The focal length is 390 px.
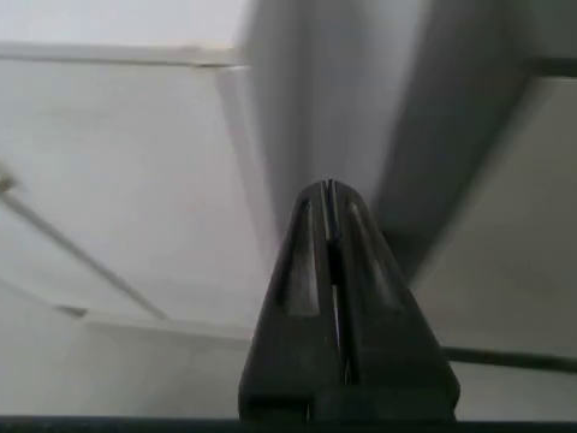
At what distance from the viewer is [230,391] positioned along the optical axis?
0.933 meters

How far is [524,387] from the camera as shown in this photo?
0.915m

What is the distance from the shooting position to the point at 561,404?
2.934 ft

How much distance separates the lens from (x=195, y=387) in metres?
0.949

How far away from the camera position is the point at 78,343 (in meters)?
1.010

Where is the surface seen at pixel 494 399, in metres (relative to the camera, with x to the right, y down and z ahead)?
(0.486, 0.432, 0.908)

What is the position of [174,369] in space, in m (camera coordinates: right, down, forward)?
(-0.278, 0.375, 0.970)

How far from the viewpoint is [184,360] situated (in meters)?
0.974

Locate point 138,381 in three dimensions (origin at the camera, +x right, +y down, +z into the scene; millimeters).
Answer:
(-365, 403, 966)

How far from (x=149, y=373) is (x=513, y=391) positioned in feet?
2.882

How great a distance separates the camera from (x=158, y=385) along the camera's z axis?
960mm

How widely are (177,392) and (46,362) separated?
0.351 metres

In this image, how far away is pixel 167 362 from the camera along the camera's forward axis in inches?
38.47

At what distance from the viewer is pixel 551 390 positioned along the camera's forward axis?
909mm
